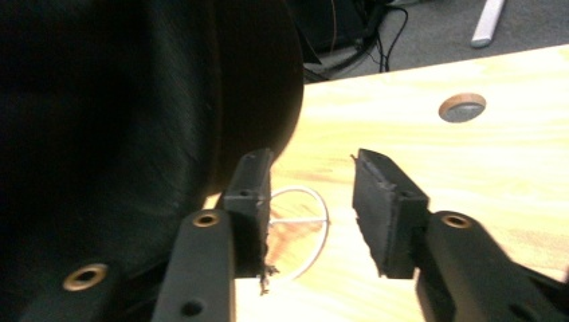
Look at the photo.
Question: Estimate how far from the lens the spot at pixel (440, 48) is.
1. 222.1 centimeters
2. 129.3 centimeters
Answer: 2. 129.3 centimeters

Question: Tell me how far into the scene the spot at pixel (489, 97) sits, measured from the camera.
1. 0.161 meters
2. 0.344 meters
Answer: 2. 0.344 meters

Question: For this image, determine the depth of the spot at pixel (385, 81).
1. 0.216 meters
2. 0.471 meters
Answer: 2. 0.471 meters

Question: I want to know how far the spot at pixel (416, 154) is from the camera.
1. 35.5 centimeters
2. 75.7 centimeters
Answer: 1. 35.5 centimeters

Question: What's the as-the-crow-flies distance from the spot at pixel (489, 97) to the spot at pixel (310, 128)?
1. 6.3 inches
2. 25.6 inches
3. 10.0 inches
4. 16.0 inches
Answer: 3. 10.0 inches

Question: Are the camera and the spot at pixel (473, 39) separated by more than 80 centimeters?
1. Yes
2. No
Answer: 1. Yes

